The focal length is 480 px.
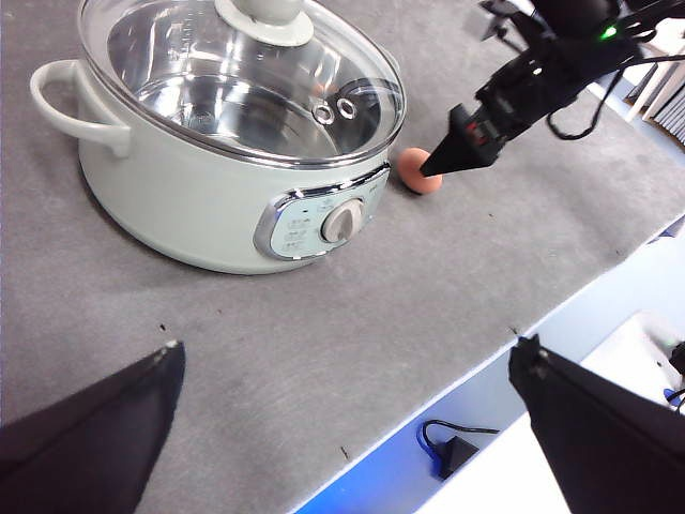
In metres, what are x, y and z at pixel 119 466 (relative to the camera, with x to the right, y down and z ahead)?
(-0.047, 0.043, 0.100)

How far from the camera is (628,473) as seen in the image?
8.8cm

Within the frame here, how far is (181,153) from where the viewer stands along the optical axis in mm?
290

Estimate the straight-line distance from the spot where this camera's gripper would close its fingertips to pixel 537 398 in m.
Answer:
0.048

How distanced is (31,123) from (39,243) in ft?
0.437

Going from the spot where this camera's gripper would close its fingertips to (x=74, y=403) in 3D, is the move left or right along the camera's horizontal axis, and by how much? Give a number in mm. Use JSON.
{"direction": "left", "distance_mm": 53}

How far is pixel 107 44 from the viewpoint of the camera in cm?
31.1

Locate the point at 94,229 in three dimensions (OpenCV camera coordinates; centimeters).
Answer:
(-20.0, -2.2, 38.2)

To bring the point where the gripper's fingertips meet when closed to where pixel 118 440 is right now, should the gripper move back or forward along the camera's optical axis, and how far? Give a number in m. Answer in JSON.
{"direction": "back", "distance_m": 0.034}

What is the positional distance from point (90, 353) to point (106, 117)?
15.4 centimetres

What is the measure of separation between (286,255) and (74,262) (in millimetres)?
155

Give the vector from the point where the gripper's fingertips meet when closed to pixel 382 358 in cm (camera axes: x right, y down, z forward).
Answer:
(2.7, 5.7, 27.2)

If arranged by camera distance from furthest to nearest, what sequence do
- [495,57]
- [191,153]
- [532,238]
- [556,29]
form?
[495,57] > [532,238] > [556,29] > [191,153]

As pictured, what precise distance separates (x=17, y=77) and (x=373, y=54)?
1.084 ft

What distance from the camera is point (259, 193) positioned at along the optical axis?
0.309m

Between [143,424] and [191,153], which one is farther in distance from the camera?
[191,153]

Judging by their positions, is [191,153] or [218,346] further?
[218,346]

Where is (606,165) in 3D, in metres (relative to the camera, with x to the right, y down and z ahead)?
(0.397, -0.143, 0.759)

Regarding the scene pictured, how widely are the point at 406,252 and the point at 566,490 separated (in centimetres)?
38.7

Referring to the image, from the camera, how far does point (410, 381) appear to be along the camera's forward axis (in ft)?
1.312

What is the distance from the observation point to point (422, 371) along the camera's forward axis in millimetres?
410

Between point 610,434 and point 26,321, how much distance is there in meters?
0.350

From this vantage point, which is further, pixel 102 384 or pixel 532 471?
pixel 532 471

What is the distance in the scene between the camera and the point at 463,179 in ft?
1.981

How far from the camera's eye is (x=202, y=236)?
0.340 meters

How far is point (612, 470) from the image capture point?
9.3 cm

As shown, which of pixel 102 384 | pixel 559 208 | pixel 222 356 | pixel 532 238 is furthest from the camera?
pixel 559 208
